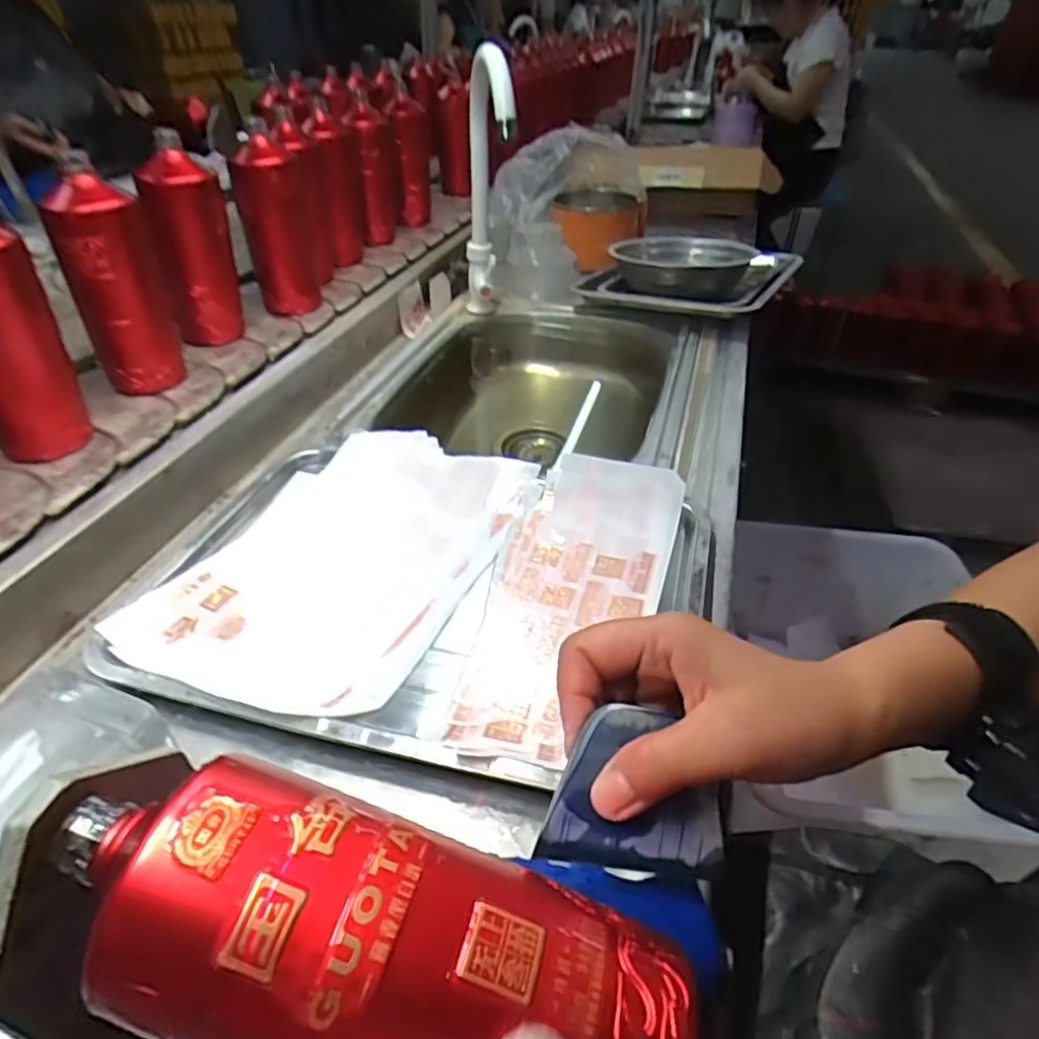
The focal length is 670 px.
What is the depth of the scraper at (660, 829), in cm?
25.9
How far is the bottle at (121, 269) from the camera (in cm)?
65.1
